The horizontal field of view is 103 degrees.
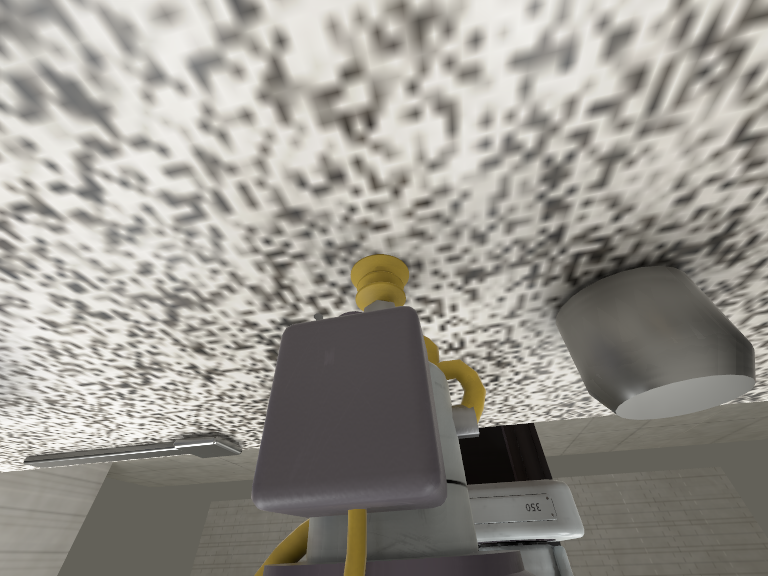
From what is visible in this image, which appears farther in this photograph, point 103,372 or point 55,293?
point 103,372

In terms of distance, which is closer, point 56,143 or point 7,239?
point 56,143

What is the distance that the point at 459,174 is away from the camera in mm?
98

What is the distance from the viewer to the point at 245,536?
5.77 metres

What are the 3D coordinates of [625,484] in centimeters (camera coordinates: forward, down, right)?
(511.2, 325.8, 400.5)

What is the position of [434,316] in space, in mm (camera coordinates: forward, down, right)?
(155, 14, 25)

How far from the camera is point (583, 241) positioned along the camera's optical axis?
0.394ft

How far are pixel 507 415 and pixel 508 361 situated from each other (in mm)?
102

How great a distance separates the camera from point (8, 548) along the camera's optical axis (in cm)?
275.5

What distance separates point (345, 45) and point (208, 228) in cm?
7.5

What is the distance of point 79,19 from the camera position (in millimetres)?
68

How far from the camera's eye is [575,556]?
4695 millimetres

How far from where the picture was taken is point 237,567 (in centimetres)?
548.9

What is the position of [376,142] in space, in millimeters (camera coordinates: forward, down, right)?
(89, -42, -2)

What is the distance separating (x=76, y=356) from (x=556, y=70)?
25.5 cm

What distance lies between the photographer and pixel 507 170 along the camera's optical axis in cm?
9.7

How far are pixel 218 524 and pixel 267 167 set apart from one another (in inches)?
320.77

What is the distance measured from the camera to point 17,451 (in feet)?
1.01

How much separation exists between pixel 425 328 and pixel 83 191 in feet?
0.47

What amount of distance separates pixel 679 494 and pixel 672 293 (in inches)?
290.92

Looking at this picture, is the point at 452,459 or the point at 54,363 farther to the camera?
the point at 54,363

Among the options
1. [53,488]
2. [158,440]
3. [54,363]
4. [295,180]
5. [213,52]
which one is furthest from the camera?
[53,488]

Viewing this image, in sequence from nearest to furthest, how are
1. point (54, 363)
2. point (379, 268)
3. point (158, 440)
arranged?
point (379, 268) → point (54, 363) → point (158, 440)
